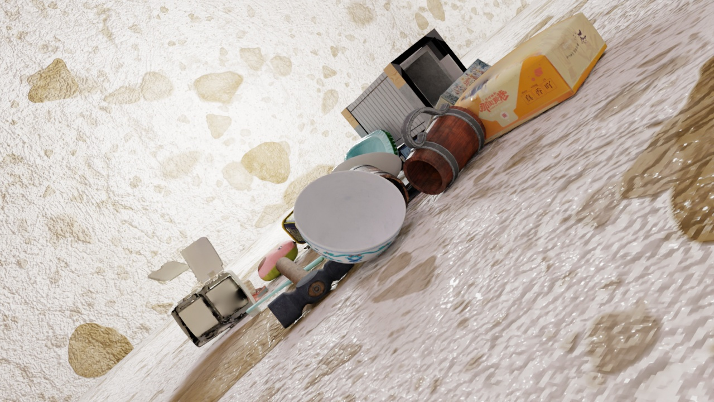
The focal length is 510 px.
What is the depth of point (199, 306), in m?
0.98
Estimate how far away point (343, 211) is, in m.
0.64
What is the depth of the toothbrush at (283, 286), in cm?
91.8
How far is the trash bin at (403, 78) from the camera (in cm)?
109.9
